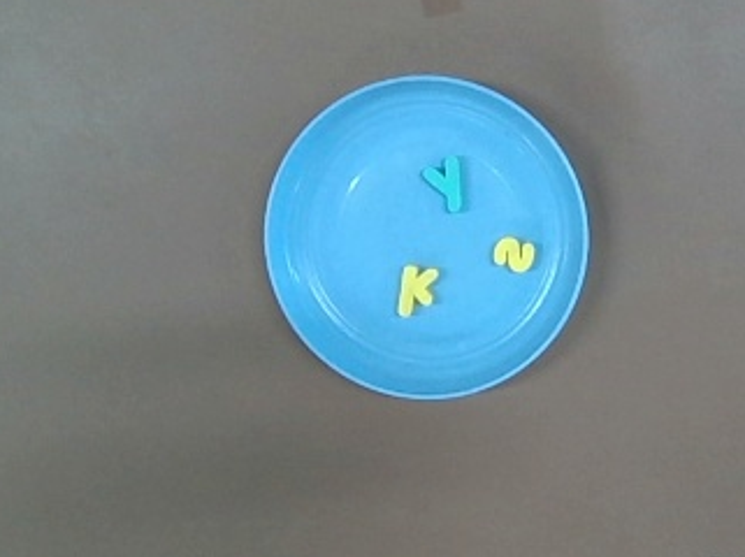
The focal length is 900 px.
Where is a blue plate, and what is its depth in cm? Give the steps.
Pixel: (425, 170)
Edges: (265, 237), (588, 237)
Size in pixels = 588 − 265 = 323 px
Physical size ≈ 19.7 cm
Distance = focal length × physical size ÷ size in pixels = 900 × 19.7 ÷ 323 = 54.9 cm
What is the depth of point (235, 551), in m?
0.601
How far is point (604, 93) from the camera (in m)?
0.556
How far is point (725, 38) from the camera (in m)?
0.550
